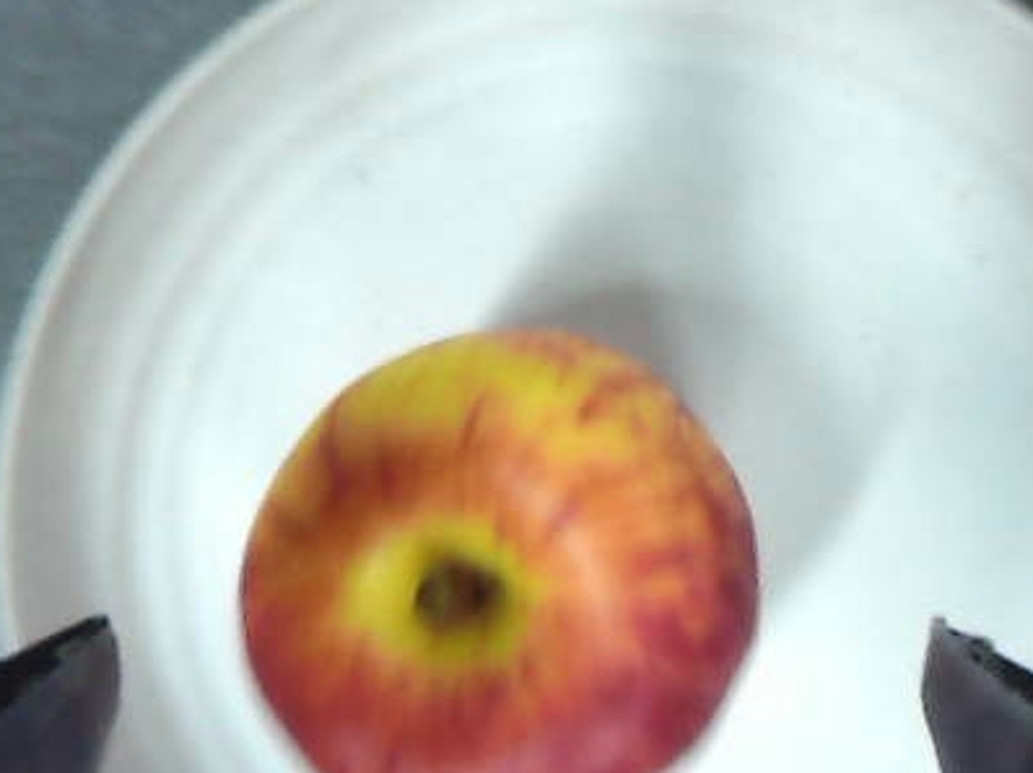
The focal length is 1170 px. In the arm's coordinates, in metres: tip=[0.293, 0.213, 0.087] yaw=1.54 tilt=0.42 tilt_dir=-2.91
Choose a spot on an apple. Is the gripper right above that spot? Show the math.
Apple: at (502, 582)
Going straight down, the gripper lands at: (551, 643)
Gap right in the picture ≈ -0.006 m
Gap up in the picture ≈ 0.007 m
Picture right, in the arm's axes = (cos(yaw), sin(yaw)) = (cos(1.54), sin(1.54)) = (0.031, 1.000)
Picture up, in the arm's axes = (-sin(yaw), cos(yaw)) = (-1.000, 0.031)
Move = gap right × picture right + gap up × picture up = -0.006 × (0.031, 1.000) + 0.007 × (-1.000, 0.031) = (-0.007, -0.006) m
New position = tip + move = (0.293, 0.213) + (-0.007, -0.006) = (0.286, 0.207) m
Length of the move = √((-0.007)² + (-0.006)²) = 0.009 m
Lined up (within 0.02 m)? 0.009 < 0.02, so yes
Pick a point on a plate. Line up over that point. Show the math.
Plate: at (730, 136)
Going straight down, the gripper lands at: (551, 643)
Gap right in the picture ≈ 0.023 m
Gap up in the picture ≈ 0.078 m
Picture right, in the arm's axes = (cos(yaw), sin(yaw)) = (cos(1.54), sin(1.54)) = (0.031, 1.000)
Picture up, in the arm's axes = (-sin(yaw), cos(yaw)) = (-1.000, 0.031)
Move = gap right × picture right + gap up × picture up = 0.023 × (0.031, 1.000) + 0.078 × (-1.000, 0.031) = (-0.077, 0.025) m
New position = tip + move = (0.293, 0.213) + (-0.077, 0.025) = (0.216, 0.238) m
Length of the move = √((-0.077)² + 0.025²) = 0.081 m
Already lined up (within 0.02 m)? 0.081 ≥ 0.02, so no
